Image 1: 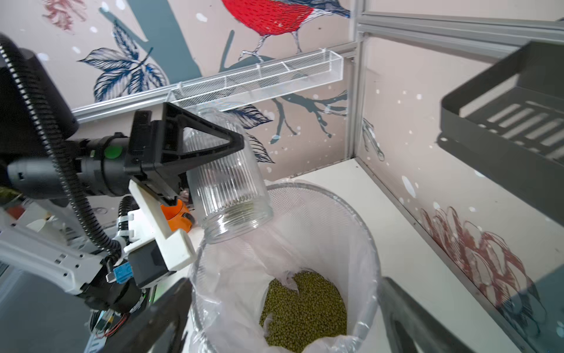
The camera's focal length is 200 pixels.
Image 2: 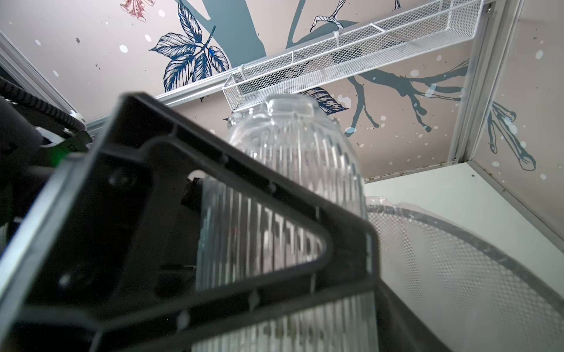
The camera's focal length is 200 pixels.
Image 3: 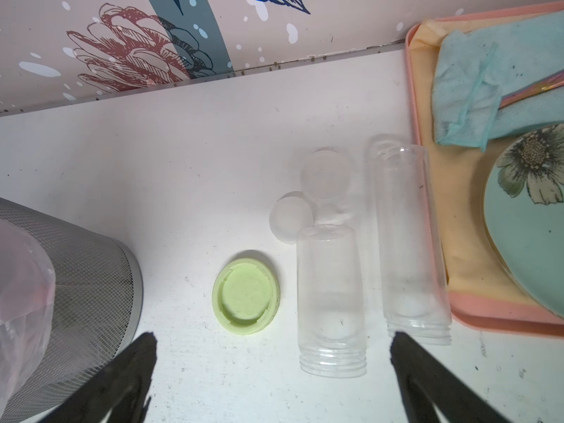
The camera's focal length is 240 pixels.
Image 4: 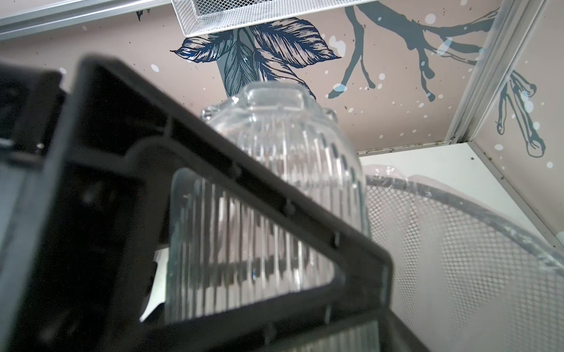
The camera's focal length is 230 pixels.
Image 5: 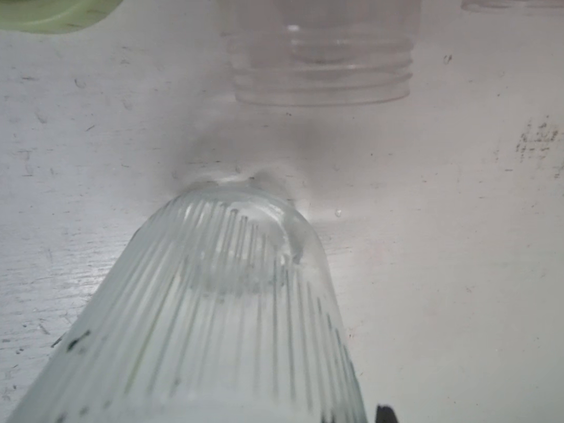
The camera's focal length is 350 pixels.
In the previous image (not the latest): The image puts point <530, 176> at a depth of 46.3 centimetres.
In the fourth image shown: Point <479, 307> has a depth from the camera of 17.7 centimetres.
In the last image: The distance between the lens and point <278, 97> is 15.7 centimetres.
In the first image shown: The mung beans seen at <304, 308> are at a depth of 41.1 centimetres.
